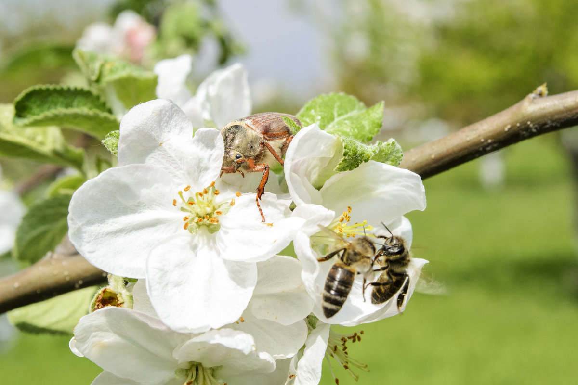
The object referred to as the white apple blossom at 177,221 is roughly 3.7 centimeters long.
The range from the camera to the cockchafer beetle at 256,146 is 14.6 centimeters.
The real width of the cockchafer beetle at 256,146 is roughly 1.2 centimeters.
